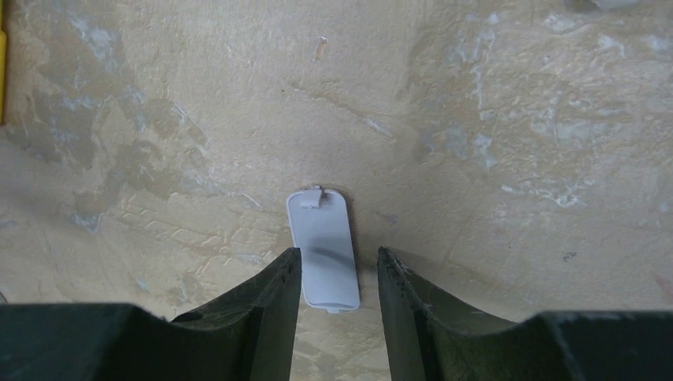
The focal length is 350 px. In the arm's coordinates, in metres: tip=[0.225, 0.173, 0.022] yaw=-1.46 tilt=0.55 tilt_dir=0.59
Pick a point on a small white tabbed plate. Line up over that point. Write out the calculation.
Small white tabbed plate: pixel (316, 205)
Where the gripper would land: (344, 247)
Gap right in the image ≈ -0.012 m
Gap up in the image ≈ 0.019 m
Image right, in the arm's axes = (cos(yaw), sin(yaw)) = (cos(-1.46), sin(-1.46)) = (0.111, -0.994)
Image up, in the arm's axes = (-sin(yaw), cos(yaw)) = (0.994, 0.111)
Move = gap right × image right + gap up × image up = -0.012 × (0.111, -0.994) + 0.019 × (0.994, 0.111) = (0.018, 0.014) m
Target = tip + move = (0.225, 0.173) + (0.018, 0.014) = (0.243, 0.187) m
Distance to move = √(0.018² + 0.014²) = 0.023 m
Lined up before moving (within 0.02 m)? 0.023 ≥ 0.02, so no
